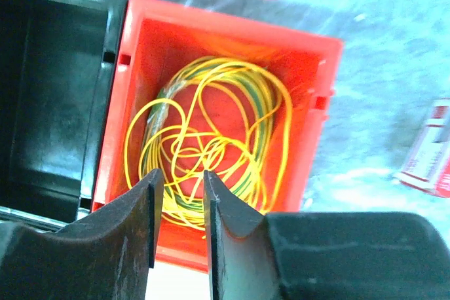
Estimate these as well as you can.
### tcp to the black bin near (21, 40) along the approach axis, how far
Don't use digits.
thirteen centimetres

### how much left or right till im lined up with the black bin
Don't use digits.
left fourteen centimetres

